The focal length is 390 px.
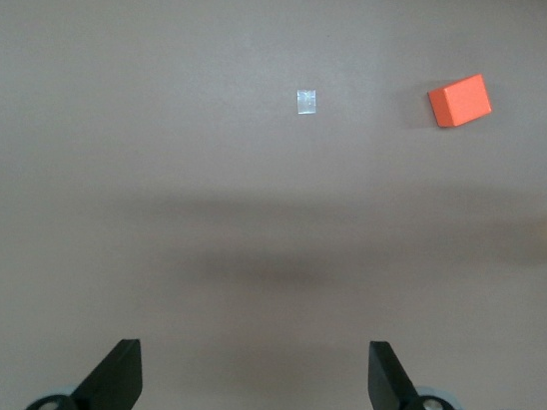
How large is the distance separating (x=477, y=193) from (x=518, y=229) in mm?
85

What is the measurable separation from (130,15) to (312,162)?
29.4 cm

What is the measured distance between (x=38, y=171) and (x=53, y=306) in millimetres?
194

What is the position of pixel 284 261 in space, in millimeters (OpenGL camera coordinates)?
(17, -80, -546)

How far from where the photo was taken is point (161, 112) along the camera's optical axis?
0.503 metres

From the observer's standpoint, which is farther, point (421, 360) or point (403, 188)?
point (421, 360)

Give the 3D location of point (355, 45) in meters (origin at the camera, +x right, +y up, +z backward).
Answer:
(0.105, 0.204, -0.490)

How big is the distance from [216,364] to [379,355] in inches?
19.43

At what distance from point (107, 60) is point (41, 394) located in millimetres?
493

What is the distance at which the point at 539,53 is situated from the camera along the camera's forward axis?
496 millimetres

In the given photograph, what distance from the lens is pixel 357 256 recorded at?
1.793ft

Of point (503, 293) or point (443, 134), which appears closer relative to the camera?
point (443, 134)

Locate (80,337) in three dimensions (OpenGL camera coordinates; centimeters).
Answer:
(-28.0, -19.3, -56.4)

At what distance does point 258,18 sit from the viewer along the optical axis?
482mm

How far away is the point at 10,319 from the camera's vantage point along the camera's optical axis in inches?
21.90

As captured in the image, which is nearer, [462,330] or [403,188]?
[403,188]

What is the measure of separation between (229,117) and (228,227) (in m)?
0.149

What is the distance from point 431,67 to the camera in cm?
49.7

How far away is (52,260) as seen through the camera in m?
0.540

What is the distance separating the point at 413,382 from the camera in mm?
586

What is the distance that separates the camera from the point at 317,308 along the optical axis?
22.08 inches
